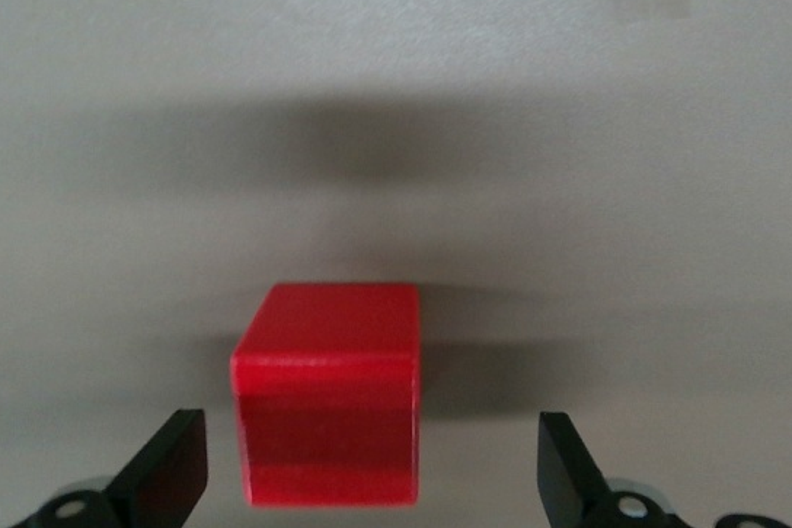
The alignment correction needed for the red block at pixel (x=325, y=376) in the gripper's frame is 1.0cm left and 2.4cm up.
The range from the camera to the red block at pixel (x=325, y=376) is 13.9cm.
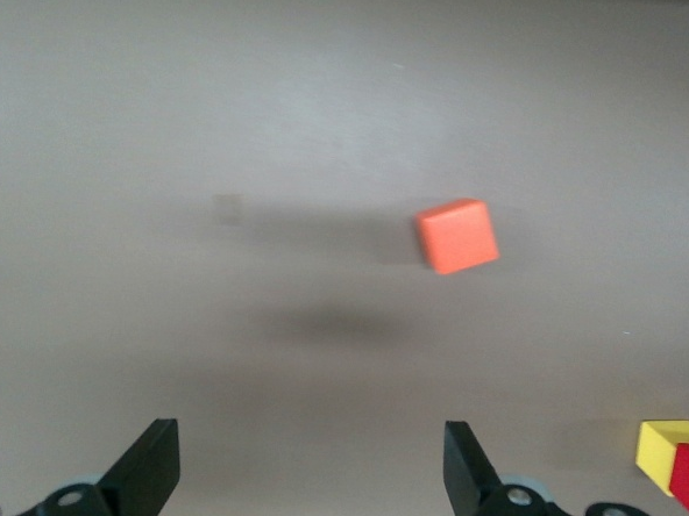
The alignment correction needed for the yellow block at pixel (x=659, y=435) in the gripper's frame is 31.4cm right and 12.8cm down.
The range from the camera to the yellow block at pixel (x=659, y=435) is 42.8cm.
